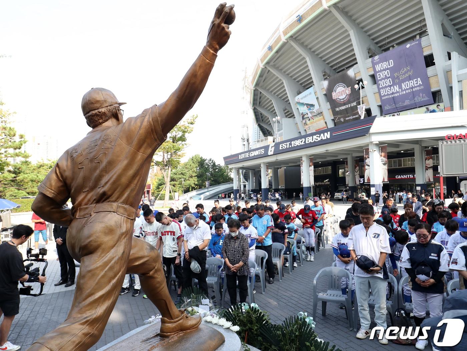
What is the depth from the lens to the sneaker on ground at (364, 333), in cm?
425.0
